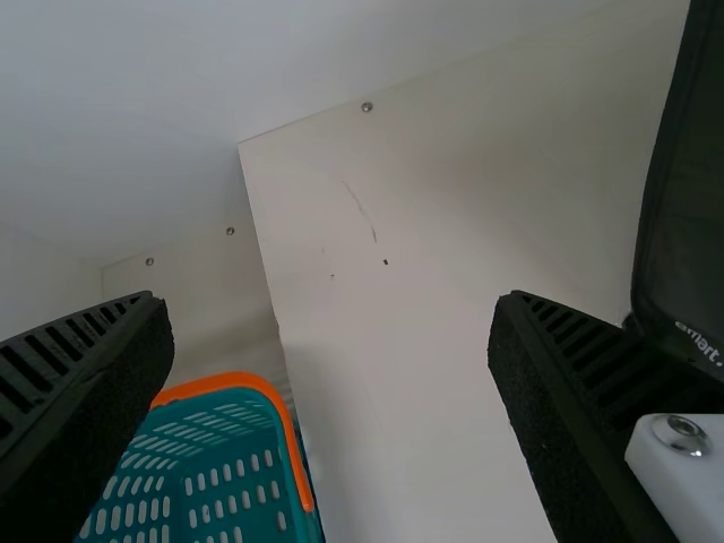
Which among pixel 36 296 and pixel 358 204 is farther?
pixel 36 296

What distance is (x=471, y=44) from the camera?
524 mm

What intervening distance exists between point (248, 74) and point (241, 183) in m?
0.183

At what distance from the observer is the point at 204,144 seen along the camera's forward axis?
542mm

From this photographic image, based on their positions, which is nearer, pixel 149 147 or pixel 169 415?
pixel 169 415

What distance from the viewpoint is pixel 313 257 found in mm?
482

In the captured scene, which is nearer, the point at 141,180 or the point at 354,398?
the point at 354,398

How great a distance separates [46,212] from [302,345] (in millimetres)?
399

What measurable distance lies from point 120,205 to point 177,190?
0.257 feet

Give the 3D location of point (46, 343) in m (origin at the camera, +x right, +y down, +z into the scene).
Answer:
(-0.063, 0.016, 0.087)

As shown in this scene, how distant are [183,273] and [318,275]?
11.89 inches

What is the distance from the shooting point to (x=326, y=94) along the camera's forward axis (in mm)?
527

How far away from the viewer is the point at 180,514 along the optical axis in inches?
21.11

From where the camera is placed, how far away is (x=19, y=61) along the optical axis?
1.304 ft

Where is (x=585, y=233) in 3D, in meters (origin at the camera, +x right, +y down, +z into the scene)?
(0.221, -0.031, 0.435)

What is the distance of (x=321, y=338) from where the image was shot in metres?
0.447

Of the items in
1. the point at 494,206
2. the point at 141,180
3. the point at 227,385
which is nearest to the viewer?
the point at 227,385

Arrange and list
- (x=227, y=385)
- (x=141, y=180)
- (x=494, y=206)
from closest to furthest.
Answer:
1. (x=227, y=385)
2. (x=494, y=206)
3. (x=141, y=180)

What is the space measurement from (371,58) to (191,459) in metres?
0.531

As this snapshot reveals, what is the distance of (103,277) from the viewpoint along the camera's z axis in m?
0.699

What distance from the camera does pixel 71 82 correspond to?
0.426 meters

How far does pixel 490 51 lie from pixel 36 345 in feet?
1.880

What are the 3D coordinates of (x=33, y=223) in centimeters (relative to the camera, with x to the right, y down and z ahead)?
(-43.6, -5.5, 57.9)
